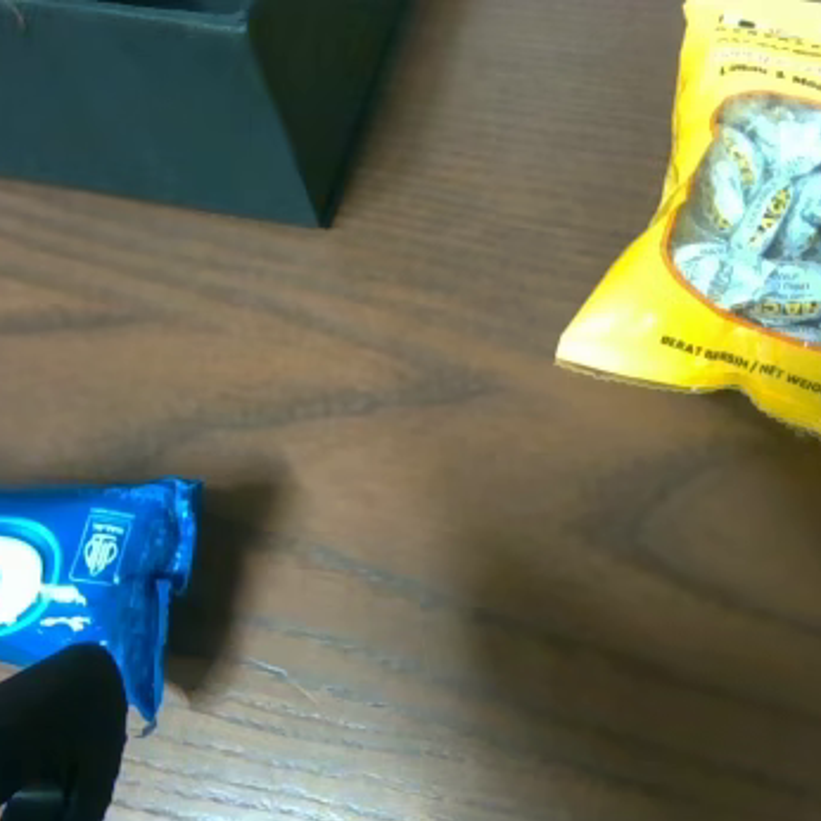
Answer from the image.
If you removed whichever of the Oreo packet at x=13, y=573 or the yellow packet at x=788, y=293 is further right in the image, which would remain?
the Oreo packet
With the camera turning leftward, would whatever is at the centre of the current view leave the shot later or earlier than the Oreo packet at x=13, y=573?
earlier
